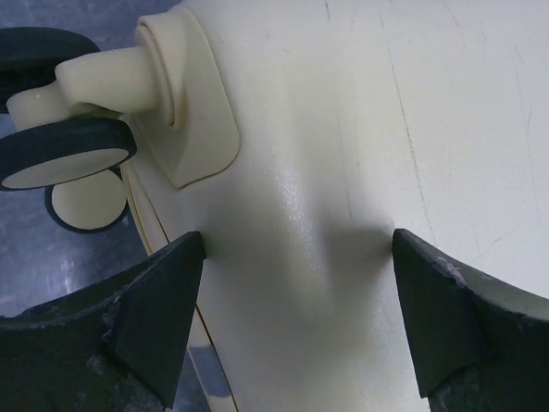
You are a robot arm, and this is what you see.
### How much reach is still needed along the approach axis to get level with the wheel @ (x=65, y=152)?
Around 1.3 cm to go.

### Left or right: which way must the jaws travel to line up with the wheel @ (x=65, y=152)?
For the wheel @ (x=65, y=152), it's left.

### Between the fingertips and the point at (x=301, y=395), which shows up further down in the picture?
In the picture, the point at (x=301, y=395) appears further down.

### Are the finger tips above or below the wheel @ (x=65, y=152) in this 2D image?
In the 2D image, the finger tips are below the wheel @ (x=65, y=152).

